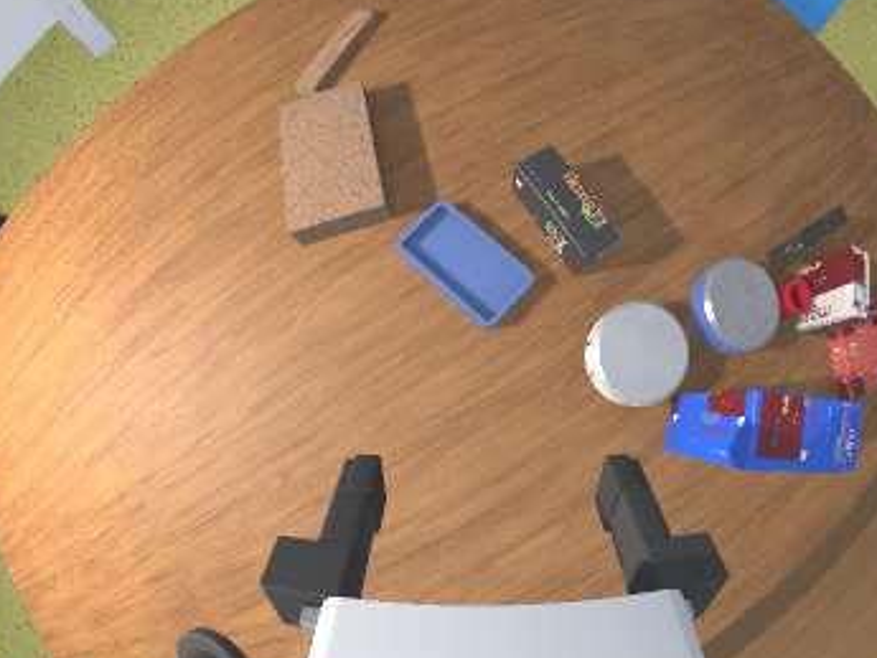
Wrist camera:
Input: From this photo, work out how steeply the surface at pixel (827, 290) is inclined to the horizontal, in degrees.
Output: 90
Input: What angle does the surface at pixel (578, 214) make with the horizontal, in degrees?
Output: 0
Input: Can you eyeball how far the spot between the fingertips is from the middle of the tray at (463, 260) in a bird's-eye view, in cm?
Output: 14.6
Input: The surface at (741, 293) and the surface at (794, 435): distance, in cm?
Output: 15.3
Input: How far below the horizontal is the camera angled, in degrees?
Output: 79
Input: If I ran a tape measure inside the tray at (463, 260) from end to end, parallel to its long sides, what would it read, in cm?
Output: 10.1
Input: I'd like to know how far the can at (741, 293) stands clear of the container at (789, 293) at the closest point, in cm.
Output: 0.8
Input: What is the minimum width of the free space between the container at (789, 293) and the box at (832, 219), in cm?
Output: 2.1
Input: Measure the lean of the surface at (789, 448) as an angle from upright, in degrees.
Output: 90
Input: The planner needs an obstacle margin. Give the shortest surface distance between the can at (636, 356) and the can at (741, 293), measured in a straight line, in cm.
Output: 2.6
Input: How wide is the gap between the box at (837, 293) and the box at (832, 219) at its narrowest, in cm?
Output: 1.7
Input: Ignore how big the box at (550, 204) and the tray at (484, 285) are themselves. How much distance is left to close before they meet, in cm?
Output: 3.4
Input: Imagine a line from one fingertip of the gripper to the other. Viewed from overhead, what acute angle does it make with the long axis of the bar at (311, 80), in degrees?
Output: 66
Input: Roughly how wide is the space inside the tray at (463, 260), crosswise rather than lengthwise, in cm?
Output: 5.2
